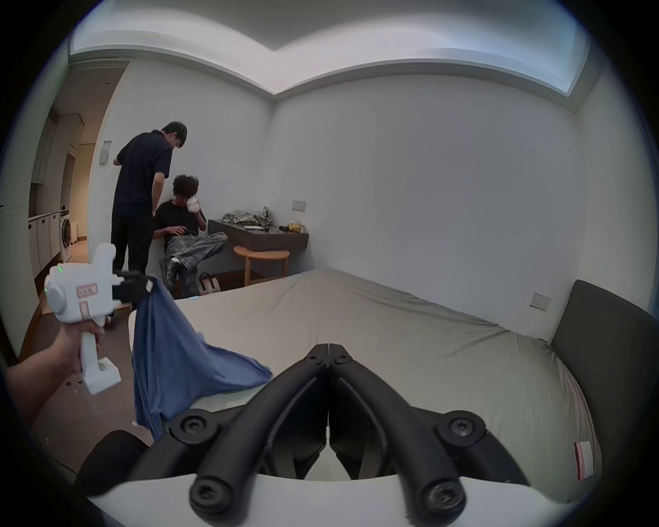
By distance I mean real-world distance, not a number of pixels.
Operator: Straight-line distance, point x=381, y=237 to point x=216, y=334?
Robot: about 1.241 metres
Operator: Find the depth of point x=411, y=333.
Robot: about 0.841 metres
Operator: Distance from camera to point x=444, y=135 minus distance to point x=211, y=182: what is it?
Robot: about -0.664 metres
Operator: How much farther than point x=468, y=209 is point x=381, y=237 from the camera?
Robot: about 0.378 metres
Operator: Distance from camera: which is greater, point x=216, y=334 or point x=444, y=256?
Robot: point x=444, y=256
